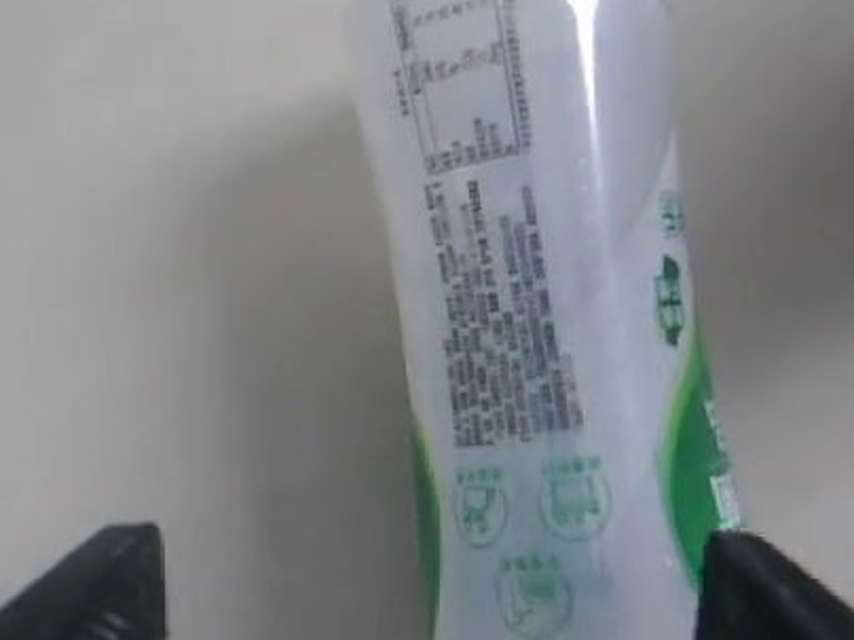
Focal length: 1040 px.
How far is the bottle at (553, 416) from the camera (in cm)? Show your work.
True span: about 5.5 cm
Edges: (415, 435), (710, 395)
Apparent span = sqrt((710 - 415)^2 + (435 - 395)^2) = 298 px
Depth = focal length * true span / apparent span = 1040 * 5.5 / 298 = 19.2 cm
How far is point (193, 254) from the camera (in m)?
0.26
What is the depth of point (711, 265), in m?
0.25
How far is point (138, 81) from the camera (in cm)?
26.8
